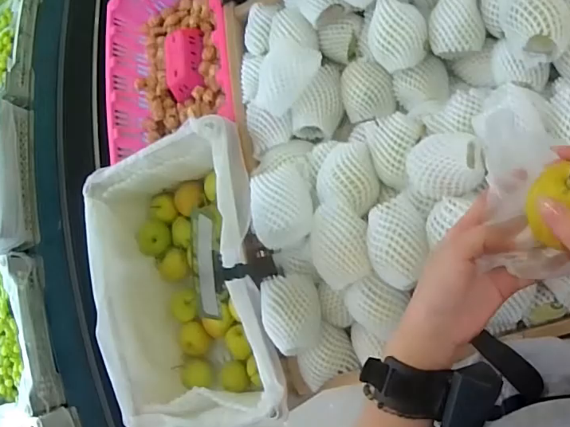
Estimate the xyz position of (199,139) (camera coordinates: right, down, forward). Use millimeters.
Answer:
(-138, -114, 756)

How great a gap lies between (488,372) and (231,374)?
1.960 ft

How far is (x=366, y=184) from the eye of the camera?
0.614 meters

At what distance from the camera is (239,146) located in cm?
72.6

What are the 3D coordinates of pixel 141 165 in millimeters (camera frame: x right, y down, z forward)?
(-243, -81, 789)

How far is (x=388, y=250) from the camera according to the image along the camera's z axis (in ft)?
1.766

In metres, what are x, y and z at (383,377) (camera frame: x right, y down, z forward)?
(0.069, 0.121, 0.343)

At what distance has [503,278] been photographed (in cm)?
33.6

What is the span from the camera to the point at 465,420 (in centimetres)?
31.2

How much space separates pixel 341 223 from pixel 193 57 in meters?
0.528

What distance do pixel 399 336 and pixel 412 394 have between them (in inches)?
1.76

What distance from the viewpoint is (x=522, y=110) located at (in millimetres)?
463

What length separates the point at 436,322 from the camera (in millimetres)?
334

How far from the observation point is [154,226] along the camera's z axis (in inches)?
35.19

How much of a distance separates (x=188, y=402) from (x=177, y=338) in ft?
0.617

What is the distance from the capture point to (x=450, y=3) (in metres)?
0.571
